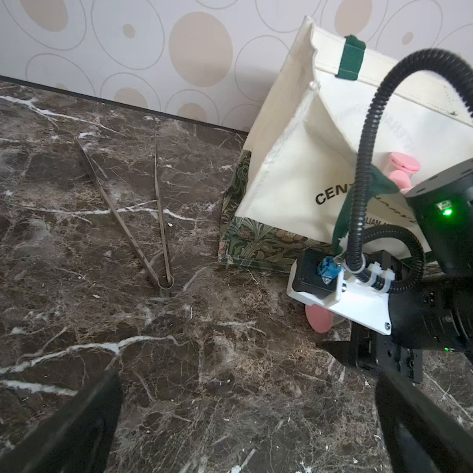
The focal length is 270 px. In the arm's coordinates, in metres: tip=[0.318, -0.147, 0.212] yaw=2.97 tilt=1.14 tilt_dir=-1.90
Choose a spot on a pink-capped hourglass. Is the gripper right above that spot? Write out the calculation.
Pink-capped hourglass: at (322, 318)
Spot straight below the gripper: (180, 424)
Offset right in the image ≈ 0.152 m
Offset up in the image ≈ 0.101 m
Image right, in the arm's axes = (cos(yaw), sin(yaw)) = (cos(2.97), sin(2.97)) = (-0.985, 0.171)
Image up, in the arm's axes = (-sin(yaw), cos(yaw)) = (-0.171, -0.985)
Move = offset right × image right + offset up × image up = 0.152 × (-0.985, 0.171) + 0.101 × (-0.171, -0.985) = (-0.167, -0.073) m
New position = tip + move = (0.318, -0.147) + (-0.167, -0.073) = (0.151, -0.220) m
Distance to move = √((-0.167)² + (-0.073)²) = 0.182 m
Lined up (within 0.02 m)? 0.182 ≥ 0.02, so no
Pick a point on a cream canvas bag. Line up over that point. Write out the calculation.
Cream canvas bag: at (303, 163)
Spot straight below the gripper: (180, 424)
Offset right in the image ≈ 0.063 m
Offset up in the image ≈ 0.175 m
Image right, in the arm's axes = (cos(yaw), sin(yaw)) = (cos(2.97), sin(2.97)) = (-0.985, 0.171)
Image up, in the arm's axes = (-sin(yaw), cos(yaw)) = (-0.171, -0.985)
Move = offset right × image right + offset up × image up = 0.063 × (-0.985, 0.171) + 0.175 × (-0.171, -0.985) = (-0.092, -0.162) m
New position = tip + move = (0.318, -0.147) + (-0.092, -0.162) = (0.226, -0.309) m
Distance to move = √((-0.092)² + (-0.162)²) = 0.186 m
Lined up to begin with (within 0.02 m)? 0.186 ≥ 0.02, so no
